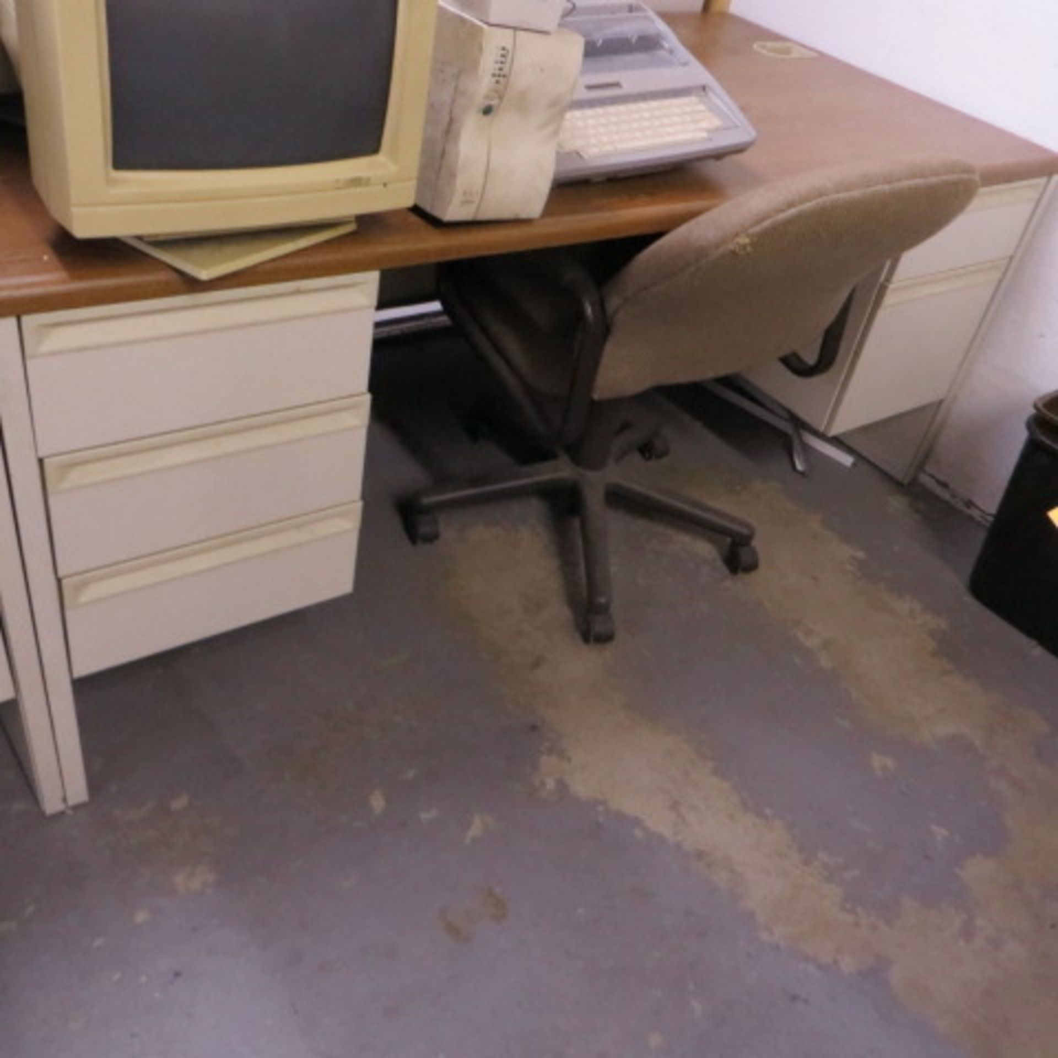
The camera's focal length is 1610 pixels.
**Tell me how wide the office chair is.**
0.49 m

**Between the white desk drawer at pixel (194, 359) and the office chair, which is nearer the lens?**
the white desk drawer

**Going by actual dimensions, which is the bigger object here, the chair fabric backrest or the drawer pull handle at pixel (192, 317)?**
the chair fabric backrest

**Please, the length of the office chair?**
0.88 m

**How far does the camera sit from the drawer pull handle at pixel (192, 317)?**
1.74 m

**I want to know how far the chair base with casters is from the camera.**
2.50 m

